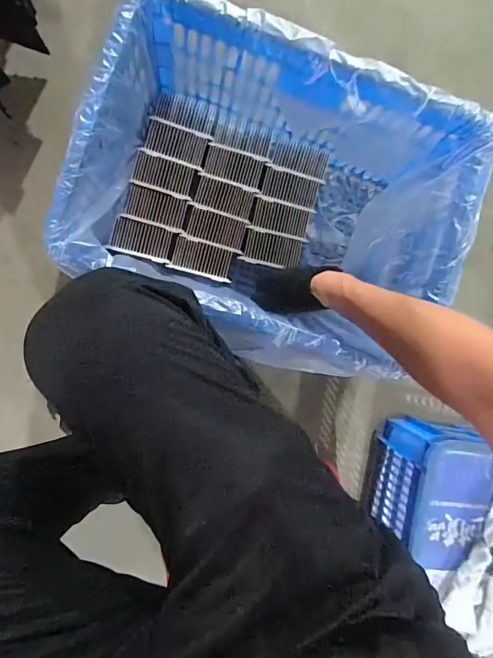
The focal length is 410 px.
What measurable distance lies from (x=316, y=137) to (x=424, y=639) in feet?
2.13

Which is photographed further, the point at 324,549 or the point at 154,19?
the point at 154,19

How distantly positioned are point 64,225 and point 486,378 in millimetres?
455

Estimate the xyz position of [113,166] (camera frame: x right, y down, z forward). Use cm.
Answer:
(-19.0, -23.3, 56.9)

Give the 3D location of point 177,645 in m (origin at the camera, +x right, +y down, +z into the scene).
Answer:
(-0.048, 0.218, 0.296)

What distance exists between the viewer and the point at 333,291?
49.7cm

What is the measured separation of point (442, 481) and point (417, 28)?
2.965 ft

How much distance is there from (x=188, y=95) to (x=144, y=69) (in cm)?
11.8

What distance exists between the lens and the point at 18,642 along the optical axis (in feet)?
0.97

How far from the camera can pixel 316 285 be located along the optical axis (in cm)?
51.6

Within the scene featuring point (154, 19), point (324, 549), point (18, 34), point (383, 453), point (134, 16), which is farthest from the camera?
point (383, 453)

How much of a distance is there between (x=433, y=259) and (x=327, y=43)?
29.8 cm

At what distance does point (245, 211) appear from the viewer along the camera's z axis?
2.228 ft

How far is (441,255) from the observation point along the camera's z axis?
0.54 meters

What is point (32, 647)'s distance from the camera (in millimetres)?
300

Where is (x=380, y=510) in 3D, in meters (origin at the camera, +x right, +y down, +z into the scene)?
(0.242, 0.326, 0.772)

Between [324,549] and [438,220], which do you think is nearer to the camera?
[324,549]

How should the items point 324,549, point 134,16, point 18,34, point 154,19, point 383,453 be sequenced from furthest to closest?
point 383,453
point 18,34
point 154,19
point 134,16
point 324,549

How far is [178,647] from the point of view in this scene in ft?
0.97

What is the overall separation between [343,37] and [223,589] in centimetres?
93.6

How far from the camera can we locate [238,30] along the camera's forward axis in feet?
1.55

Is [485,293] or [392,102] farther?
[485,293]

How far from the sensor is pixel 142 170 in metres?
0.64
